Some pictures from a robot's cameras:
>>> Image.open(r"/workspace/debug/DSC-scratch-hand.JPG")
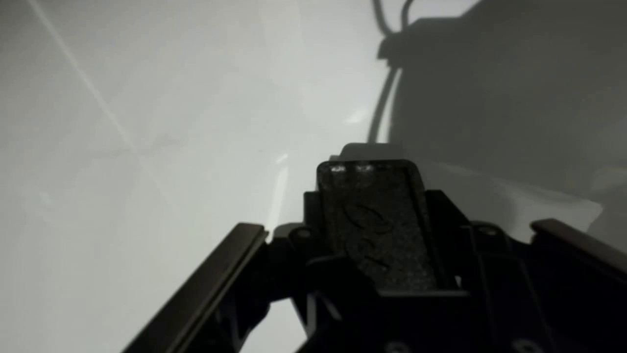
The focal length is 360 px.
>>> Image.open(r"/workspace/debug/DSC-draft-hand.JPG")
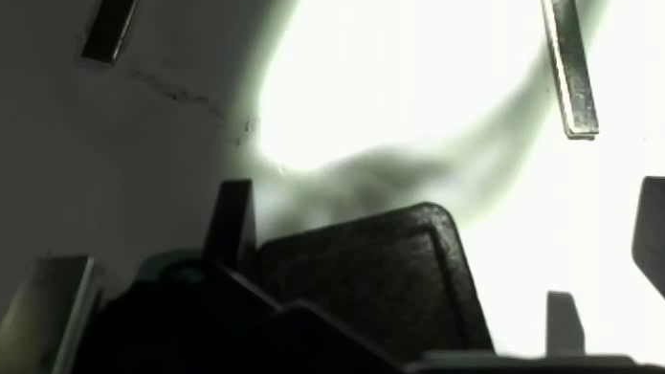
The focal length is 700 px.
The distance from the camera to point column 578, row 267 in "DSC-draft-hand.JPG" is 0.20 metres.
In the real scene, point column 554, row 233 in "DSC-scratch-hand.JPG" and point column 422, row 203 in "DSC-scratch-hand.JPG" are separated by 0.05 metres, point to point.
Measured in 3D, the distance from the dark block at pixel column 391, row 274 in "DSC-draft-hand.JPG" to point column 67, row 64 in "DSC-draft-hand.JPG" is 0.11 metres.
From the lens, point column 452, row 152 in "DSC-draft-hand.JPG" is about 0.20 metres away.
